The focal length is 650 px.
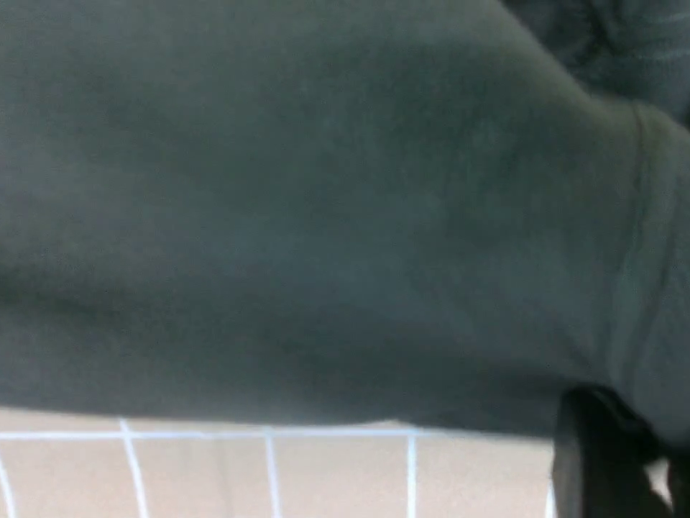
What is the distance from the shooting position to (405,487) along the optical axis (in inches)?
9.29

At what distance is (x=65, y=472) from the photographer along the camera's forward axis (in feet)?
0.821

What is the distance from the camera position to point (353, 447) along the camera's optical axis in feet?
0.755

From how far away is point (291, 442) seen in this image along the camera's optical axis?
0.762ft

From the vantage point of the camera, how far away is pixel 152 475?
0.808 feet

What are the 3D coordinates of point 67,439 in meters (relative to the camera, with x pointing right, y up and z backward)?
(-0.099, -0.065, -0.243)

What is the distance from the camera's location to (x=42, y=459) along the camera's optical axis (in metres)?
0.249

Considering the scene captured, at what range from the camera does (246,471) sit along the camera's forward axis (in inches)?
9.47

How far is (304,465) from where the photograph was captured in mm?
237

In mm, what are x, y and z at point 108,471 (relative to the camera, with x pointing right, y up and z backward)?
(-87, -78, -248)

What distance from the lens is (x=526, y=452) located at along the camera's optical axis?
0.223 meters

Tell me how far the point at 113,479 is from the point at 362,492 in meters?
0.092

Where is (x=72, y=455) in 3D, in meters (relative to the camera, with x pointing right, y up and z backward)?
(-0.098, -0.072, -0.246)
